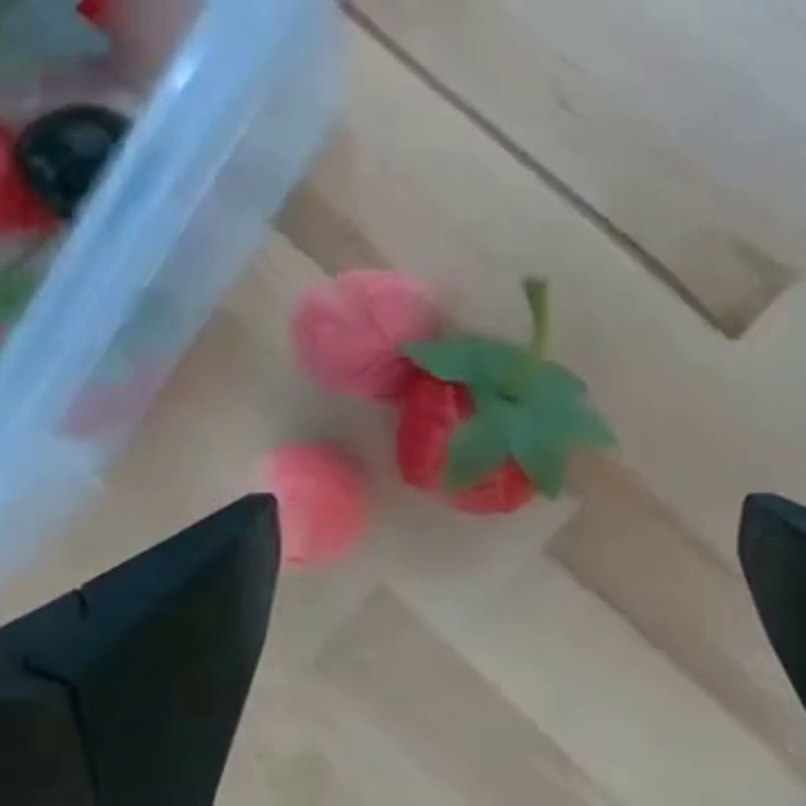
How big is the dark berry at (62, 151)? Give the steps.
Real size ~ 2.1 cm
Edge pixels: (36, 194), (90, 106)
Apparent size = sqrt((90 - 36)**2 + (194 - 106)**2) = 103 px
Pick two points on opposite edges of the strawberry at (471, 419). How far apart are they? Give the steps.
Real size ~ 3.8 cm
Edge pixels: (397, 452), (571, 375)
Apparent size = sqrt((571 - 397)**2 + (452 - 375)**2) = 190 px
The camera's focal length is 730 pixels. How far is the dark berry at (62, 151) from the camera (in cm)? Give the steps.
Distance = focal length * real size / apparent size = 730 * 2.1 / 103 = 14.9 cm
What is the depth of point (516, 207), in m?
0.147
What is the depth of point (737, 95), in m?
0.135
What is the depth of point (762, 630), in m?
0.146
